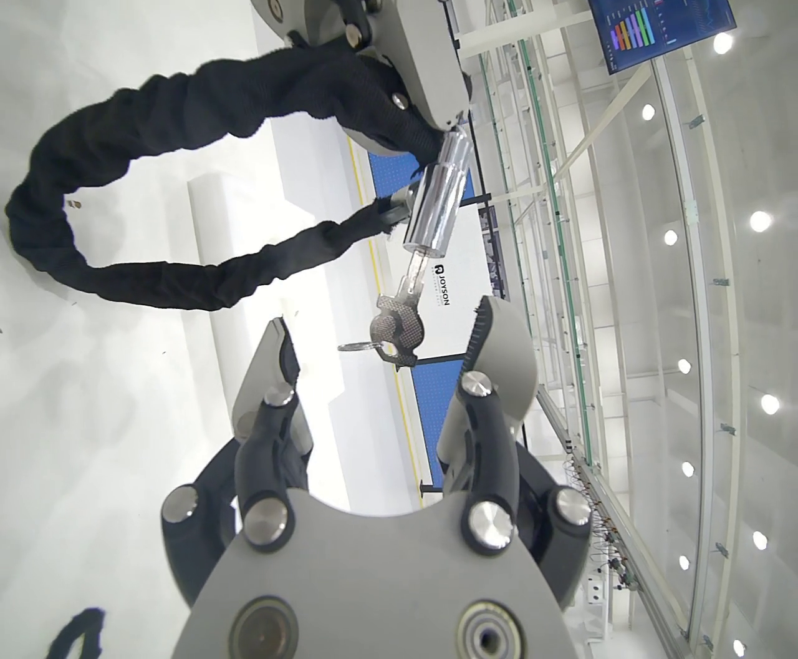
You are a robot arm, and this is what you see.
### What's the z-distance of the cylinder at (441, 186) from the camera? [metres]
0.124 m

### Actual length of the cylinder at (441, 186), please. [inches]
2.2 in

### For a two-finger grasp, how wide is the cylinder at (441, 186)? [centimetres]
1.9 cm

